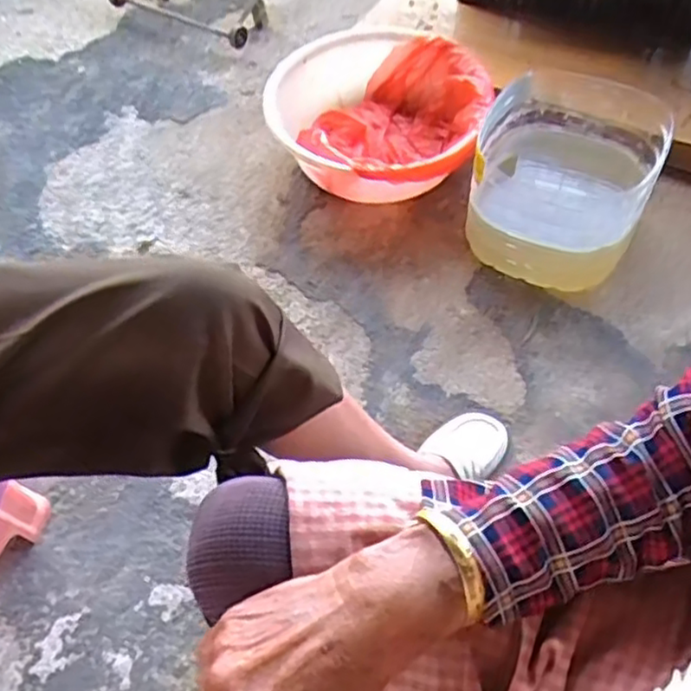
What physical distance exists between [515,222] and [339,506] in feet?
2.148

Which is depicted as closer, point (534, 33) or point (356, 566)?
point (356, 566)

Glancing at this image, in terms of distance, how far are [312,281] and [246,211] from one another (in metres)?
0.209

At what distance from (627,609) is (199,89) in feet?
4.020

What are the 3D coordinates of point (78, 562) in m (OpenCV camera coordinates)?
(-0.333, 0.270, 0.856)

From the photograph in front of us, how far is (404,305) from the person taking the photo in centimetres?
103.5

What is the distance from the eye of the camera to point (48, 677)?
30.82 inches

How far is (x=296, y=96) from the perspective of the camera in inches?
48.09

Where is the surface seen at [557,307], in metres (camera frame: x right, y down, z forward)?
(0.311, -0.055, 1.009)

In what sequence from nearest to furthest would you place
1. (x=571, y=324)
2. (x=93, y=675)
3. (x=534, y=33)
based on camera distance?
(x=93, y=675) → (x=571, y=324) → (x=534, y=33)

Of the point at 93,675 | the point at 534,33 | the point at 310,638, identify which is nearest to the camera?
the point at 310,638

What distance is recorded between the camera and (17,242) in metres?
1.144

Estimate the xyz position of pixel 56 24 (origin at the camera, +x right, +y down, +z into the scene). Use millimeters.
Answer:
(-634, -704, 1508)

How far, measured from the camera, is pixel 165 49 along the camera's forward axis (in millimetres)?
1416

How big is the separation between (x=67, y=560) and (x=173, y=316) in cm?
51.7

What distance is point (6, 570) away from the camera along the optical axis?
0.851m

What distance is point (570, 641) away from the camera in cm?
37.4

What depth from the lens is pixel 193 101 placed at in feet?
4.322

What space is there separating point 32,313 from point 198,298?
127mm

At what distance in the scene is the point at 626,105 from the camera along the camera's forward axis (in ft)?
3.328

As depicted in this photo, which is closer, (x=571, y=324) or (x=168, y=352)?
(x=168, y=352)

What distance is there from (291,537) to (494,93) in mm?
903

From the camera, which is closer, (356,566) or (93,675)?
(356,566)
